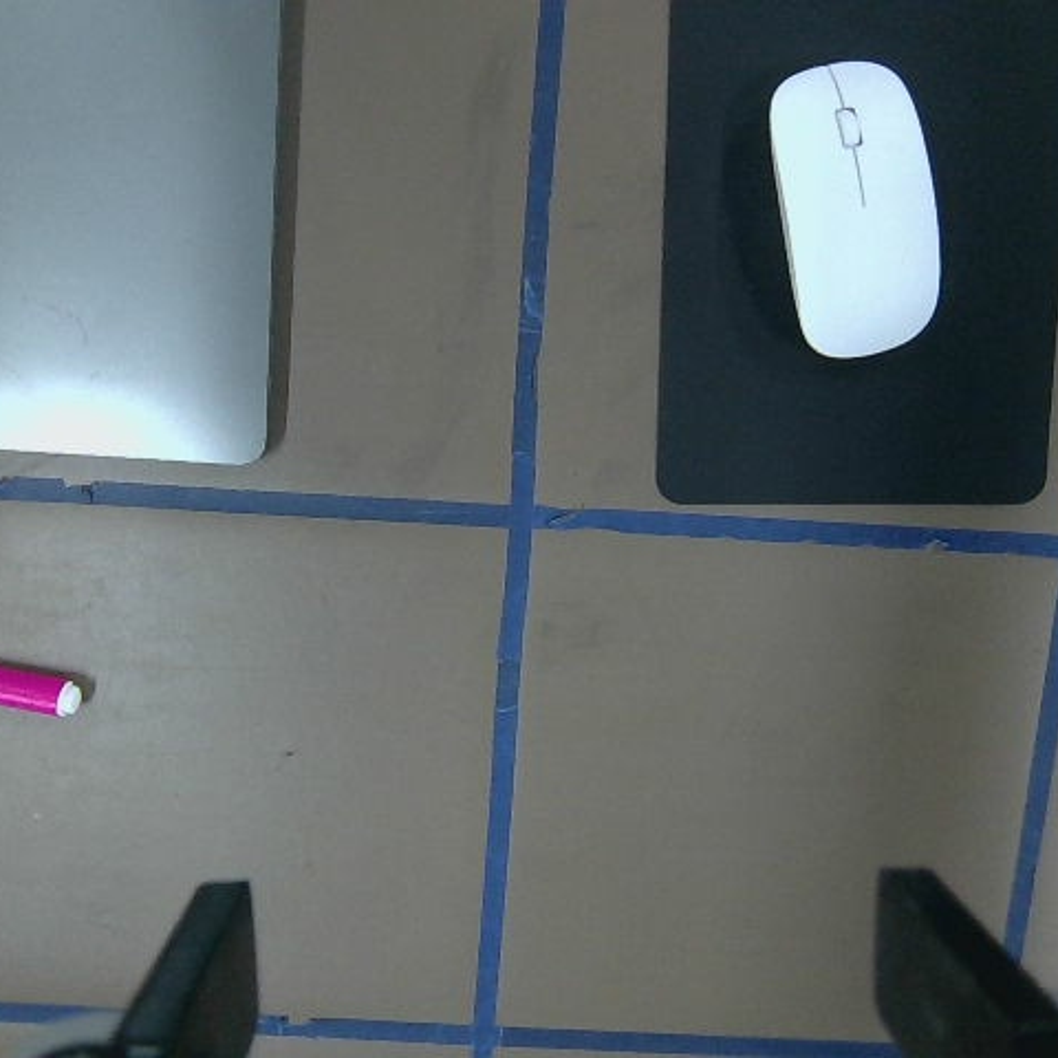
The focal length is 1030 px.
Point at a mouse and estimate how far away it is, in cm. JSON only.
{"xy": [854, 170], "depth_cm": 39.0}
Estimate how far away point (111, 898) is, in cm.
45.4
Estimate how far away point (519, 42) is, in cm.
40.3
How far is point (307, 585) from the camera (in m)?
0.434
